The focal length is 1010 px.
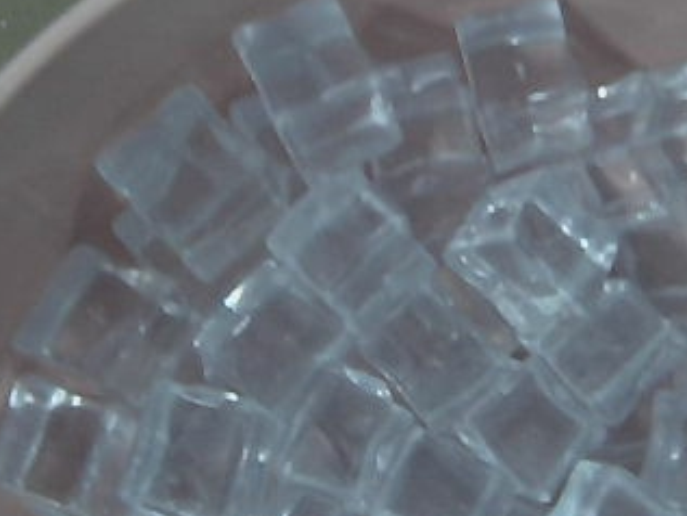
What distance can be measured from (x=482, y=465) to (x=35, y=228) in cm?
9.0

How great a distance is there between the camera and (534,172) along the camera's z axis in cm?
19.2

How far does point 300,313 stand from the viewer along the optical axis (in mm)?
187

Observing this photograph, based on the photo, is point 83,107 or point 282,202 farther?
point 282,202

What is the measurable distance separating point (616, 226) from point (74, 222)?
0.101m

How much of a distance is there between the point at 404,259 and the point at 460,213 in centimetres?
1.4

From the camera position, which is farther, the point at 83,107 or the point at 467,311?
the point at 467,311

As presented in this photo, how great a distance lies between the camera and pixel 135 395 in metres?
0.182

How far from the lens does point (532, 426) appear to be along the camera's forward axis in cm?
19.5

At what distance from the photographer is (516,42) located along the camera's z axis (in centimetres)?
18.3

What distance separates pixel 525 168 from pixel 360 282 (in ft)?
0.126

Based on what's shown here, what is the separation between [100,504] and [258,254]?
0.051 meters

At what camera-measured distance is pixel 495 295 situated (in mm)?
196

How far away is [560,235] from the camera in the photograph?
0.640 ft

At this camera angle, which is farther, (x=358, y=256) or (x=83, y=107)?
(x=358, y=256)

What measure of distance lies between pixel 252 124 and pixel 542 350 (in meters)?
0.072

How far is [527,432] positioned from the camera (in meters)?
0.194

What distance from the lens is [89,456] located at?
180mm

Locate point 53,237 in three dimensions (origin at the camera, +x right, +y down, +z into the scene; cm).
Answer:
(-4.8, -0.4, 16.9)

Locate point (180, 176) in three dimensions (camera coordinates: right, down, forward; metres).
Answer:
(-0.029, -0.014, 0.179)

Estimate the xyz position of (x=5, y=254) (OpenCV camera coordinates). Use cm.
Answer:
(-5.3, -0.1, 16.1)
